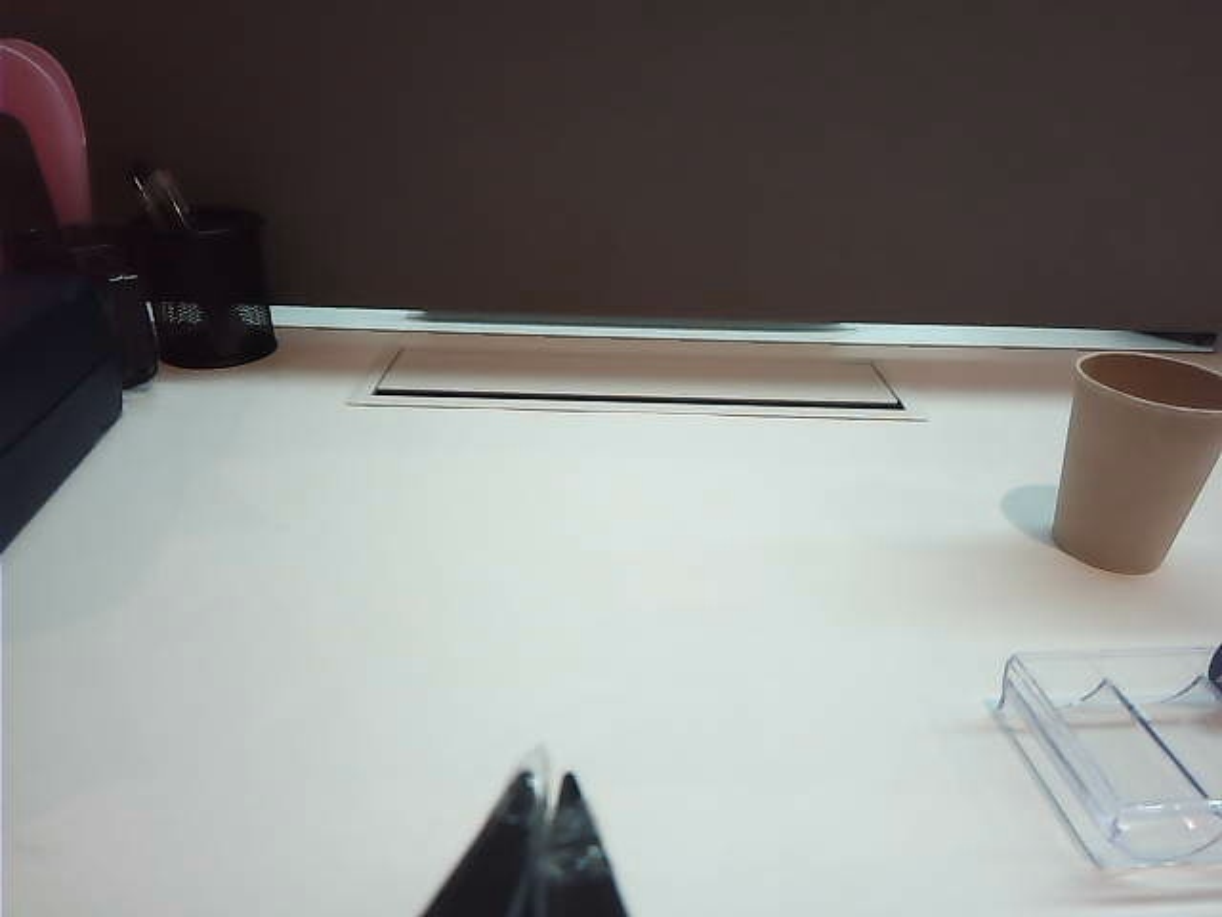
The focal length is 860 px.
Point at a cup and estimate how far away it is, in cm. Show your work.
Pixel: (1135, 465)
Edges: (1126, 574), (1153, 356)
Apparent size = √((1153 − 1126)² + (574 − 356)²) = 220 px
Real size ≈ 11.0 cm
Depth = focal length × real size / apparent size = 860 × 11.0 / 220 = 43.0 cm
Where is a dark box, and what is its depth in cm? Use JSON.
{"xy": [48, 383], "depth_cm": 44.5}
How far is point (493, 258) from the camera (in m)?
0.673
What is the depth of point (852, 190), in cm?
65.1
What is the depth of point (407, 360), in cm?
65.3
